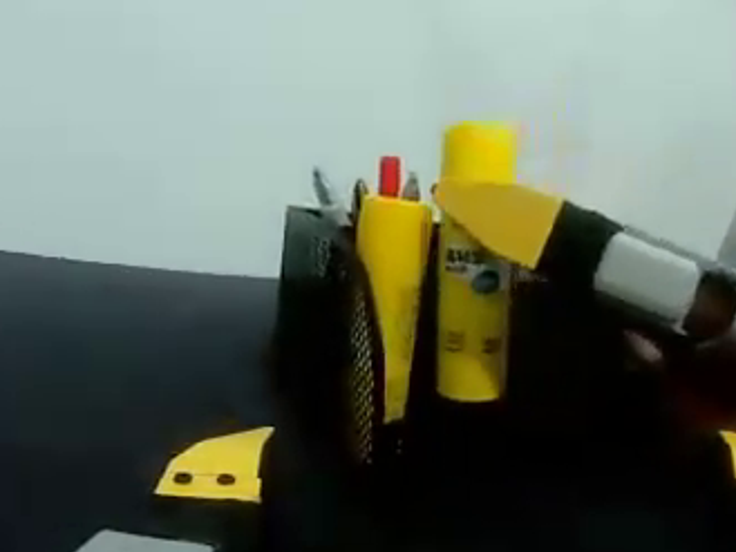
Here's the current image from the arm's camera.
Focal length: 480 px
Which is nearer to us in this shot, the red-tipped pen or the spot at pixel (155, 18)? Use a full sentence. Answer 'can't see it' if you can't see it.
Of the red-tipped pen and the spot at pixel (155, 18), the shallower in depth is the red-tipped pen.

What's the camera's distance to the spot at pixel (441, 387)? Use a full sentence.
The range from the camera to the spot at pixel (441, 387) is 0.190 m.

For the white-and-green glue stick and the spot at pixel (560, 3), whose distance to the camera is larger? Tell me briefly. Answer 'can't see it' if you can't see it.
can't see it

